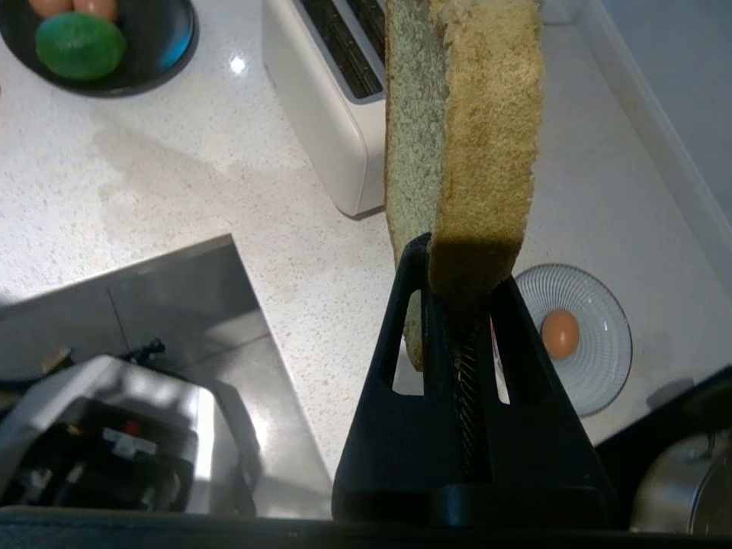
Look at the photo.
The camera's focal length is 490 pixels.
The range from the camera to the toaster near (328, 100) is 0.456 metres.
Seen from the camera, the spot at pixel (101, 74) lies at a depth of 0.566 metres.
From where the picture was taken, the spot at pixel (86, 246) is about 0.546 metres away.
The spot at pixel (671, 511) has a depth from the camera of 0.458 metres.
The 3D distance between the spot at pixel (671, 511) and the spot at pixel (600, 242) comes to 0.337 metres.
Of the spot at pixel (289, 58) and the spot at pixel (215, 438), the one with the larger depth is the spot at pixel (215, 438).
